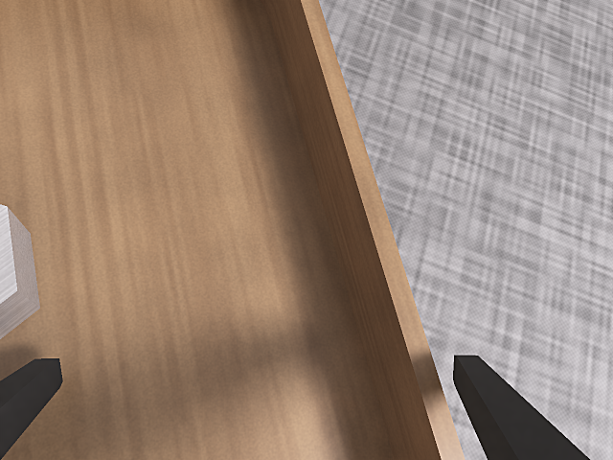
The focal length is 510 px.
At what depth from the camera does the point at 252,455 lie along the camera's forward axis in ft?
0.46

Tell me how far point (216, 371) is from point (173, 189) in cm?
5.7

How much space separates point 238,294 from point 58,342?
50mm

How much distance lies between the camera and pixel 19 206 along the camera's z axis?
14.9 centimetres

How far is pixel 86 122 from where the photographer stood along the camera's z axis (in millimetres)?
163

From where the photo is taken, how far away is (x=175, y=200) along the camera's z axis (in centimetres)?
16.0

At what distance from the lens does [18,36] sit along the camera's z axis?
0.17m

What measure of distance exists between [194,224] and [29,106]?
6.4 cm

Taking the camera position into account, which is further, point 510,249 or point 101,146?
point 510,249

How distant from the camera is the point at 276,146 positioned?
0.17 metres

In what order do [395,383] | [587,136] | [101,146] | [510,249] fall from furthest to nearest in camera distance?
[587,136]
[510,249]
[101,146]
[395,383]

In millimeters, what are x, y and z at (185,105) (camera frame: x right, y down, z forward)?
(-41, -42, 172)

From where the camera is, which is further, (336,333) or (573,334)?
(573,334)

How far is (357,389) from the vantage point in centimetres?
15.1

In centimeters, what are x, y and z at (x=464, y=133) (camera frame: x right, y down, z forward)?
(6.0, -3.7, 19.6)

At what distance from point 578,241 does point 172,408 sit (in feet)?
0.50

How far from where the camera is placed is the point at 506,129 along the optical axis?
201 mm
